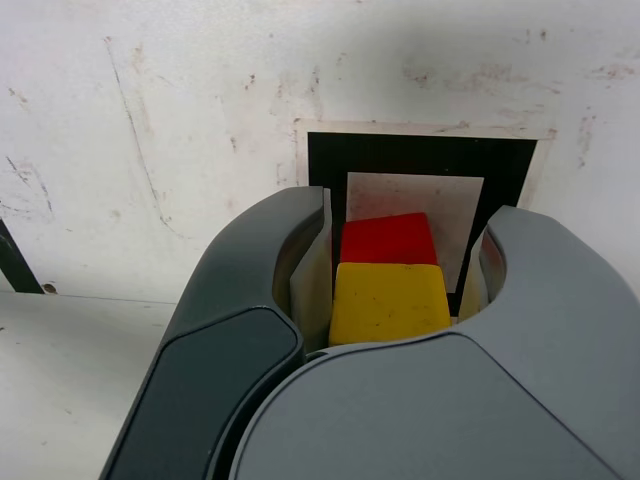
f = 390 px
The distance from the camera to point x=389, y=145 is 17.0 cm.
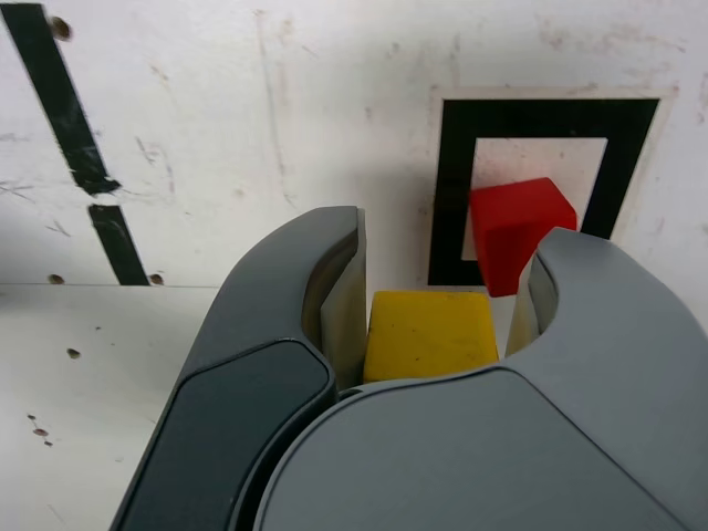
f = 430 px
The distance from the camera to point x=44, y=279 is 26.8 cm.
